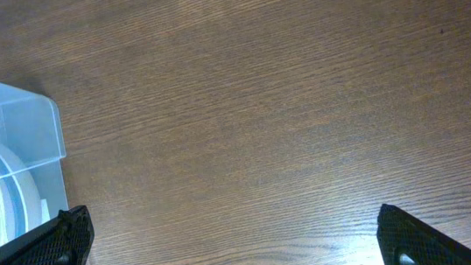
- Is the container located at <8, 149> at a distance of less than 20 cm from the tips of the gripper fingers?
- No
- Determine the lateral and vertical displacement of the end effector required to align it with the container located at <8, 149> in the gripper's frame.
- Left 23.3 cm, down 8.2 cm
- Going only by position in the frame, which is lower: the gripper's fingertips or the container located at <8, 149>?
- The gripper's fingertips
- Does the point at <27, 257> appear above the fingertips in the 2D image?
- No
